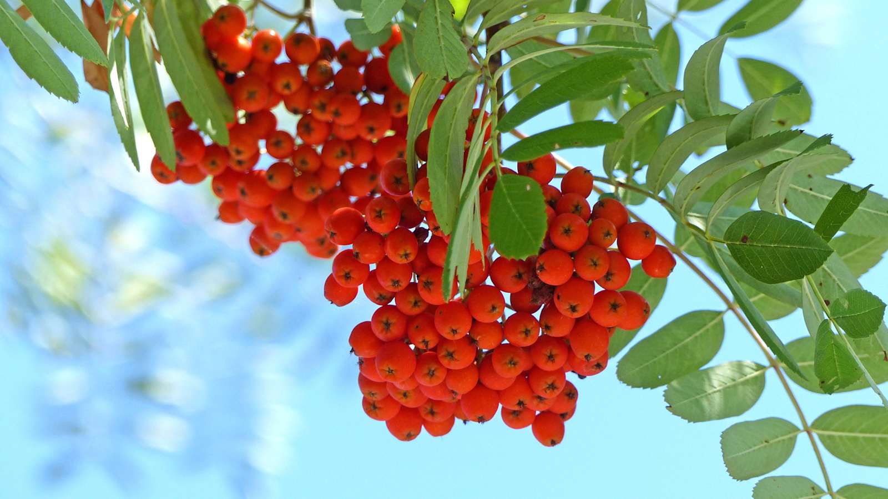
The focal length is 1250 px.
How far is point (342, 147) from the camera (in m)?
0.39
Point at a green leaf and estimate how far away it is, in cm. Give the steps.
Location: (450, 150)
Edges: (442, 228), (461, 79)
Size in pixels = √((461 − 442)² + (228 − 79)²) = 150 px
Physical size ≈ 3.6 cm
Depth = focal length × physical size / size in pixels = 1250 × 3.6 / 150 = 30.0 cm
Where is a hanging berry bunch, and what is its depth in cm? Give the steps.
Location: (476, 323)
Edges: (351, 334), (670, 270)
Size in pixels = √((670 − 351)² + (334 − 270)²) = 325 px
Physical size ≈ 8.6 cm
Depth = focal length × physical size / size in pixels = 1250 × 8.6 / 325 = 33.1 cm
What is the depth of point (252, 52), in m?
0.39
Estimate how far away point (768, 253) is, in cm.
29.2
